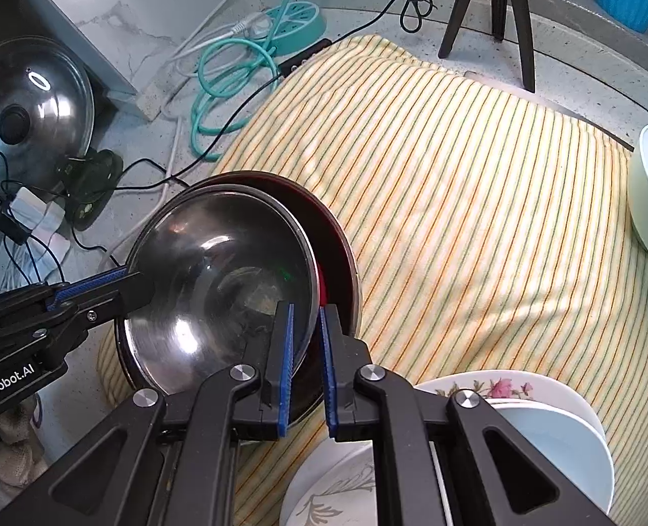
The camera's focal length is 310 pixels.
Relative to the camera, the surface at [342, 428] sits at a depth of 0.069 metres.
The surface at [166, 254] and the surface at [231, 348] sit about 0.065 metres from each other.
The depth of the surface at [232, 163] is 0.251 metres.
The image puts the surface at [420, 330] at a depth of 0.178 metres.
